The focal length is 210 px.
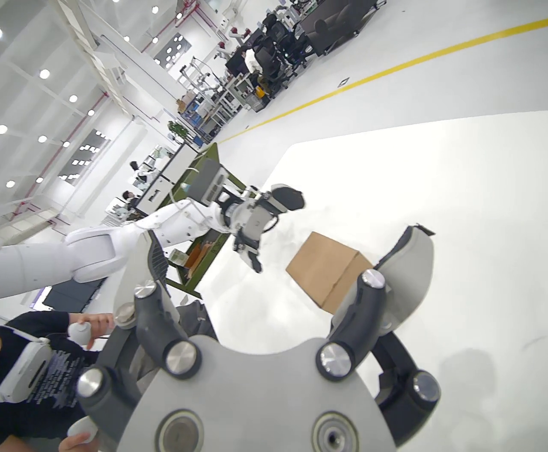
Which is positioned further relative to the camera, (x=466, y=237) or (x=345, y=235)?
(x=345, y=235)

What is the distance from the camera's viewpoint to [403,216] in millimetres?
306

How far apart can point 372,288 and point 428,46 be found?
2.306 m

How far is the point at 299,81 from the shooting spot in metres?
3.457

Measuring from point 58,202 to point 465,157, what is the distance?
6860mm

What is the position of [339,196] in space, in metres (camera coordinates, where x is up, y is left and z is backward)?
(0.047, -0.162, -0.429)

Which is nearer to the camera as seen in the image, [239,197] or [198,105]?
[239,197]

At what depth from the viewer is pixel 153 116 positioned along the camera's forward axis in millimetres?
5313

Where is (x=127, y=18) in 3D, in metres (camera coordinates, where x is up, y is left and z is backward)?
(4.550, 3.027, -4.195)

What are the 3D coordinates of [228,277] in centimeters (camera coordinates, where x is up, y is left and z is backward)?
(-16.3, 9.7, -57.4)

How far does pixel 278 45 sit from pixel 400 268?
4862 millimetres

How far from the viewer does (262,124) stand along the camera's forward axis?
3522 millimetres

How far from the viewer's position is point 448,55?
1.216 meters

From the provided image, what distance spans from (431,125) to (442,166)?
106 millimetres

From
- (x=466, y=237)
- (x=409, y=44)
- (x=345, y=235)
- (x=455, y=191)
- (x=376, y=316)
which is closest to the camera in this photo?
(x=376, y=316)

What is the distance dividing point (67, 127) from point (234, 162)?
4.780m

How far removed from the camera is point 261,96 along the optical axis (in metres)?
3.867

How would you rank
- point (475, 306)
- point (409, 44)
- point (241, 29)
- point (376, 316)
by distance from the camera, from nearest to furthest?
point (376, 316), point (475, 306), point (409, 44), point (241, 29)

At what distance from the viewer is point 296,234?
0.467 metres

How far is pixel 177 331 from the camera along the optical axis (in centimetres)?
6.7

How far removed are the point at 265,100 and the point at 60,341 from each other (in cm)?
438.0

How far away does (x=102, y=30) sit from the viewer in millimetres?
3651
